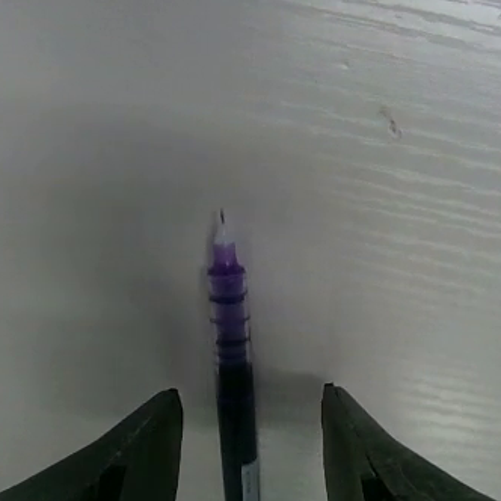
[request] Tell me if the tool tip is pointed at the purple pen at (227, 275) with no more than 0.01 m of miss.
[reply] No.
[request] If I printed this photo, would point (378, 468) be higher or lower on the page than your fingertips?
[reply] Lower.
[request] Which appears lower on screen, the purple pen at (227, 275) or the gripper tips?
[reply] The gripper tips.
